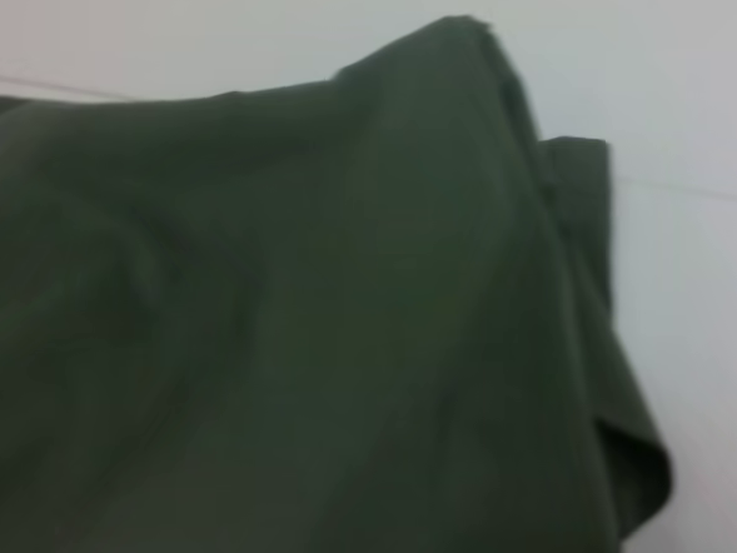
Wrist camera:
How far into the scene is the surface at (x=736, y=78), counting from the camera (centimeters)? I'd say 32.6 centimeters.
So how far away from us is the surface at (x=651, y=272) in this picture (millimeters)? About 266 millimeters.
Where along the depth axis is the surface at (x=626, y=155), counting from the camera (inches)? About 11.8 inches from the camera.
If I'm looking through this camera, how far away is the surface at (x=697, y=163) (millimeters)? Depth: 297 millimeters.
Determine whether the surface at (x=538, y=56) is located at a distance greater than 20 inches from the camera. No.
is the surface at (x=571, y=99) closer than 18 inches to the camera Yes.
